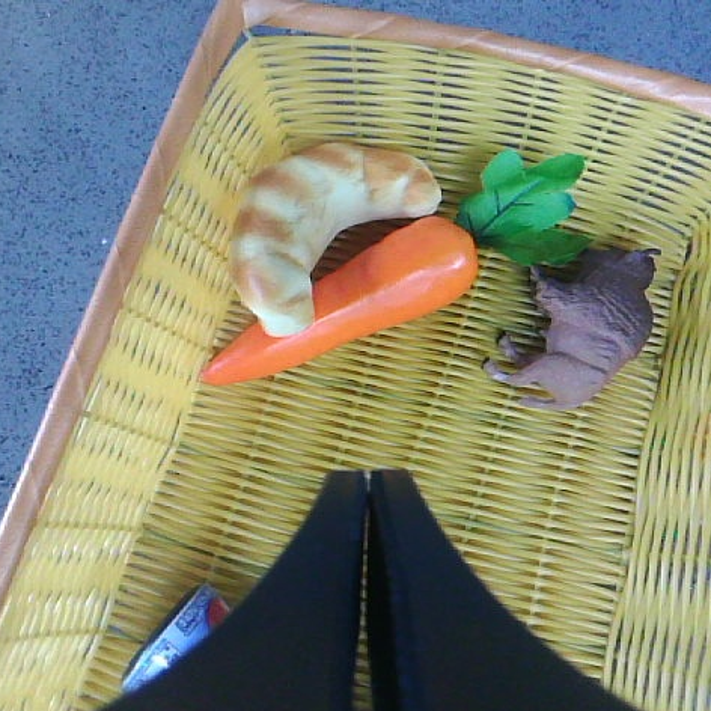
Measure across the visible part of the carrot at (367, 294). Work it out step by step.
Actual size ≈ 14.2 cm
Edge pixels: (201, 377), (472, 242)
Apparent size = √((472 − 201)² + (377 − 242)²) = 303 px
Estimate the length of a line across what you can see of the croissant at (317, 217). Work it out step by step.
Actual size ≈ 10.0 cm
Edge pixels: (238, 290), (391, 150)
Apparent size = √((391 − 238)² + (290 − 150)²) = 207 px
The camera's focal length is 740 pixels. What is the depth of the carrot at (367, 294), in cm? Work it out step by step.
Distance from the camera = focal length × actual size ÷ apparent size = 740 × 14.2 ÷ 303 = 34.7 cm
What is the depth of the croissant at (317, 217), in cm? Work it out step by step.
Distance from the camera = focal length × actual size ÷ apparent size = 740 × 10.0 ÷ 207 = 35.7 cm
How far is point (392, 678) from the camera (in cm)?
6.1
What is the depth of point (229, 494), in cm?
34.7
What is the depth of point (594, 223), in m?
0.376
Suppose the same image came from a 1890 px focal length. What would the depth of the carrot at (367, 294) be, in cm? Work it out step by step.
Distance from the camera = focal length × actual size ÷ apparent size = 1890 × 14.2 ÷ 303 = 88.6 cm
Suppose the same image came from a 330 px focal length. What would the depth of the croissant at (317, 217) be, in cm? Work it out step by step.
Distance from the camera = focal length × actual size ÷ apparent size = 330 × 10.0 ÷ 207 = 15.9 cm
